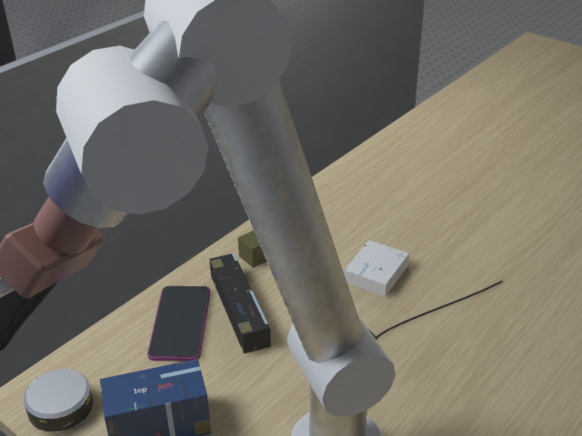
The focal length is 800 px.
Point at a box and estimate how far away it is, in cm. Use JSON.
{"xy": [240, 303], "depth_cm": 117.3}
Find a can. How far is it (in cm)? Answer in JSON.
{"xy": [58, 400], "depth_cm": 103.2}
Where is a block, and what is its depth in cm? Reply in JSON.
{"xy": [250, 250], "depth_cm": 128.2}
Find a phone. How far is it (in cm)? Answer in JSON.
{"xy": [179, 323], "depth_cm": 118.4}
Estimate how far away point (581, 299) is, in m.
1.230
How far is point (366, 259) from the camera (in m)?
1.274
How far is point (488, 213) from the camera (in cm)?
141.5
